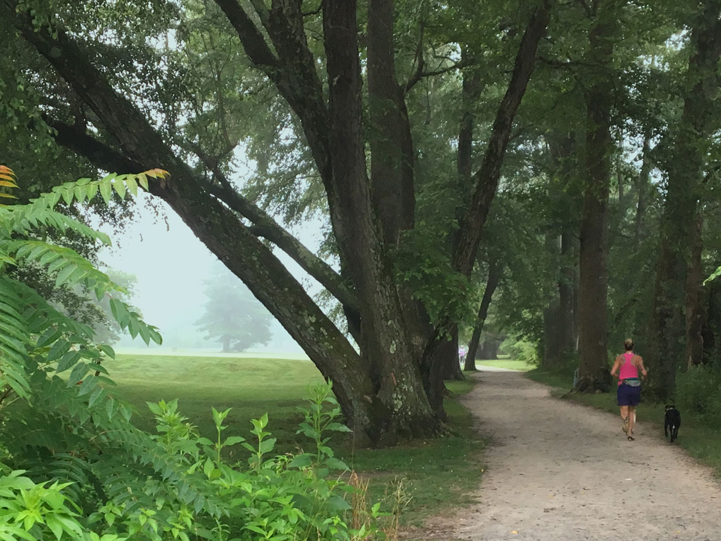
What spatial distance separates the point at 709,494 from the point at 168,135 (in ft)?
35.5

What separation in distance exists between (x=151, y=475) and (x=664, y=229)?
15.1 metres

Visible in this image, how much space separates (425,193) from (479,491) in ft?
38.1

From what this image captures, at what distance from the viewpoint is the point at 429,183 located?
1995 cm

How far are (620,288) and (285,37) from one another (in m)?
27.2

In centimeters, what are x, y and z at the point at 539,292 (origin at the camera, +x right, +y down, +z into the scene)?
(786, 97, 3008)

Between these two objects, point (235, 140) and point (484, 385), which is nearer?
point (235, 140)

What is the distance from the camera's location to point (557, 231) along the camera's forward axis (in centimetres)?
2496

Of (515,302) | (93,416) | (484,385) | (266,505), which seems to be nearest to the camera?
(93,416)

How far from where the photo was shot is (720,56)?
722 inches

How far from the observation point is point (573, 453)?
37.9 feet

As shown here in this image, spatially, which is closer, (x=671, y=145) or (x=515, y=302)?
(x=671, y=145)

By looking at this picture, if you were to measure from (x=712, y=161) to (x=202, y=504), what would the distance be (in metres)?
14.6

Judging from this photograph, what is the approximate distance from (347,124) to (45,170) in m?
4.59

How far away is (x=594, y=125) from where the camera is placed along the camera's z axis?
1626 cm

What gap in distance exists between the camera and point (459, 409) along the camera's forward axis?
1915 cm

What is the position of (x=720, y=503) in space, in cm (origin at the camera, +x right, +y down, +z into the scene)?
(412, 267, 779)

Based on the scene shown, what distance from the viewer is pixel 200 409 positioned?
19.3 metres

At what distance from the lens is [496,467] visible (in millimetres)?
10599

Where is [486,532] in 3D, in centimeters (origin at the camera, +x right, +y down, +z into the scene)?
(123, 255, 673)

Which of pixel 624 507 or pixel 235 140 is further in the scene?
pixel 235 140

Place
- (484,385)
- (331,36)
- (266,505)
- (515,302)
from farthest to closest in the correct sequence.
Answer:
(515,302), (484,385), (331,36), (266,505)

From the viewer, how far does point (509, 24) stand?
1559 cm
